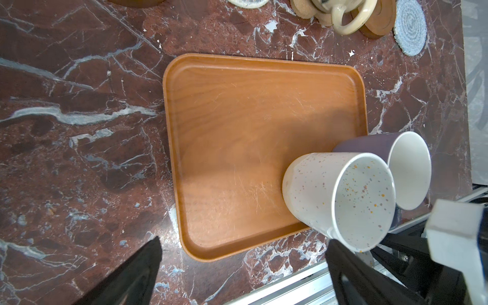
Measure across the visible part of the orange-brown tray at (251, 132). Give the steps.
Real span ≈ 22.5 cm
Edge pixels: (261, 59), (277, 239)
Span in pixels = √((277 − 261)² + (239 − 59)²) = 181 px
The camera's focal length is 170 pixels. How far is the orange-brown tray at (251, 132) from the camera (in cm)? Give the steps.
Distance from the camera = focal length × real span ÷ span in pixels = 170 × 22.5 ÷ 181 = 21.1 cm
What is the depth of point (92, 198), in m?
0.171
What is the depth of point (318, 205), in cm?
17.0
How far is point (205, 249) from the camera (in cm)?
20.5
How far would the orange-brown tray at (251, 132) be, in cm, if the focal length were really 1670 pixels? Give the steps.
Distance from the camera = focal length × real span ÷ span in pixels = 1670 × 22.5 ÷ 181 = 207.6 cm
